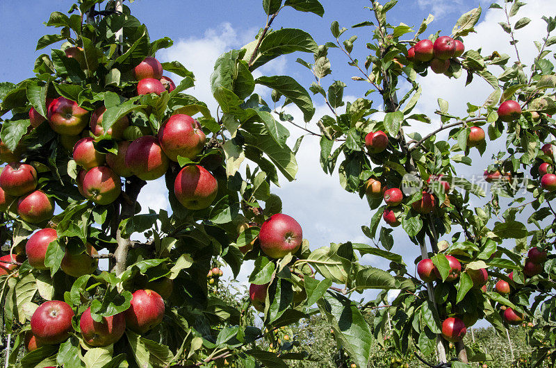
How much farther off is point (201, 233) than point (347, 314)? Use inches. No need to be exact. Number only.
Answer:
5
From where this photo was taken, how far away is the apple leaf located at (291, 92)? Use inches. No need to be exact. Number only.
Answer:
32
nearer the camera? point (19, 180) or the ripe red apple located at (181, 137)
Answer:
ripe red apple located at (181, 137)
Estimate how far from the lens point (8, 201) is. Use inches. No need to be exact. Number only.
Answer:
38
